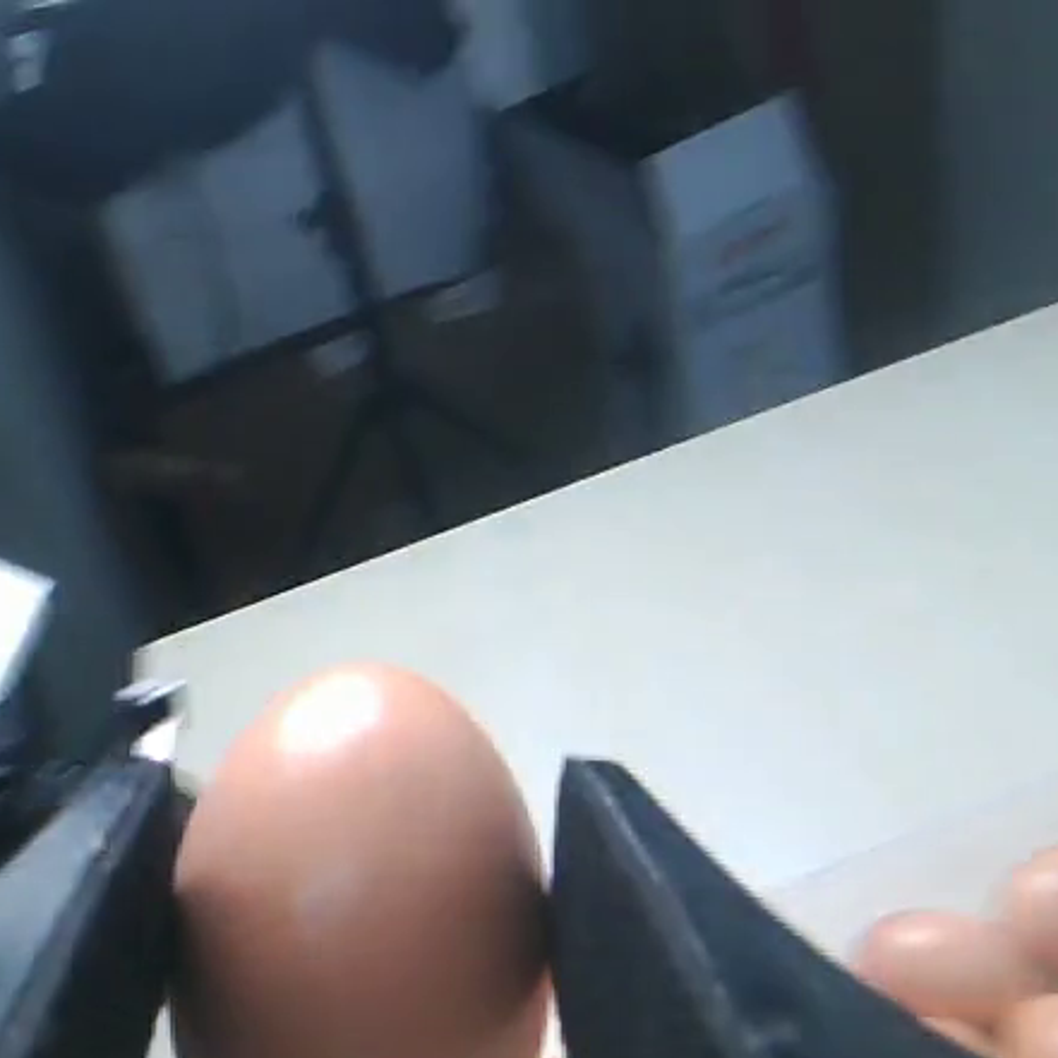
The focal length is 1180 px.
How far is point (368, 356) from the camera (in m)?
1.91
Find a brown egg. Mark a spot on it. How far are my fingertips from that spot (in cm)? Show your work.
Where the fingertips would meet: at (370, 840), depth ≈ 12.0 cm
Brown egg: at (418, 946), depth ≈ 8.2 cm
Forward = object depth − fingertip depth = 8.2 − 12.0 = -3.8 cm
Right of the fingertips ≈ 0.4 cm
Down from the fingertips ≈ -0.3 cm
Straight-line distance = √(forward² + right² + down²) = √((-3.8)² + 0.4² + (-0.3)²) = 3.8 cm
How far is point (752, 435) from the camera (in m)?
0.85
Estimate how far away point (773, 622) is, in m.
0.67
